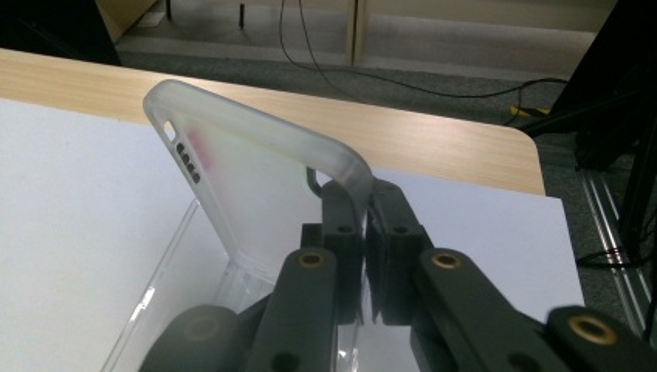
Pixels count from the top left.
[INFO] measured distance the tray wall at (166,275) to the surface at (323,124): 20 cm
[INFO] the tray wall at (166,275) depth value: 23 cm
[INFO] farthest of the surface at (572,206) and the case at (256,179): the surface at (572,206)
